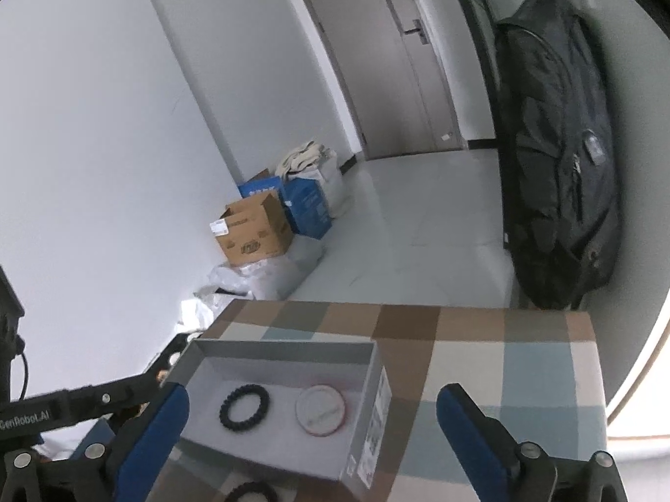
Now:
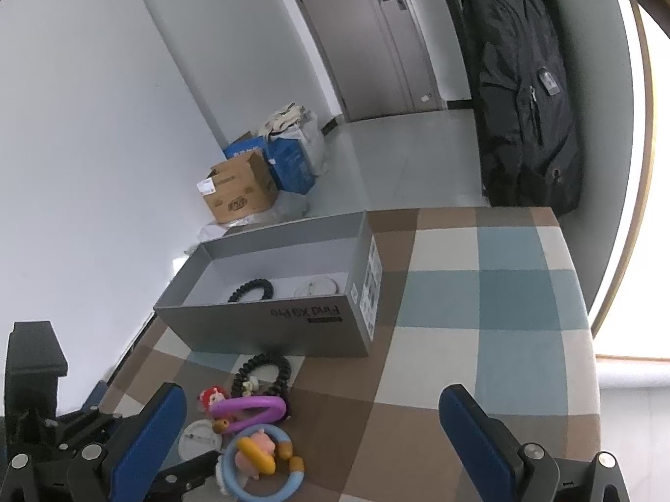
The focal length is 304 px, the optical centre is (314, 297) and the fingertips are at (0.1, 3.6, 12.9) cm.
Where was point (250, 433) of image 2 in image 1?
out of view
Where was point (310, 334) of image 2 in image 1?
[301, 485]
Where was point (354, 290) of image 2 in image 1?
[351, 463]
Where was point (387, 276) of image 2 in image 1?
[396, 404]
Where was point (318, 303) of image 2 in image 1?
[312, 478]
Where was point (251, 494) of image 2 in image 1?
out of view
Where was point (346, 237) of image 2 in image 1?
[353, 363]
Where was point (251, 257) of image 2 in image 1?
[248, 364]
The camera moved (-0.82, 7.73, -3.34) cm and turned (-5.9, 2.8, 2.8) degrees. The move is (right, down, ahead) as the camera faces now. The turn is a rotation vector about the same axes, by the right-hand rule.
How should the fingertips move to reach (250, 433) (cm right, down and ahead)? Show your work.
Same point in image 1: out of view, so can't triangulate
Estimated depth ≈ 19.2 cm
Right of the camera ≈ -4.5 cm
Down from the camera ≈ 9.4 cm
From the fingertips = (right, down, depth) − fingertips = (-4.5, 9.4, 19.2) − (0.1, 3.6, 12.9) = (-4.6, 5.8, 6.3) cm
Between the fingers? no
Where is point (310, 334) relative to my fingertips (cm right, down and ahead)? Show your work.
Same point in image 1: (301, 485)
Lens distortion: too large to triangulate
Estimated depth ≈ 21.0 cm
Right of the camera = (x − centre x) × depth ÷ focal length = (310 − 314) × 21.0 ÷ 304 = -0.3 cm
Down from the camera = (y − centre y) × depth ÷ focal length = (334 − 297) × 21.0 ÷ 304 = 2.6 cm
From the fingertips = (right, down, depth) − fingertips = (-0.3, 2.6, 21.0) − (0.1, 3.6, 12.9) = (-0.4, -1.0, 8.1) cm
Between the fingers? no
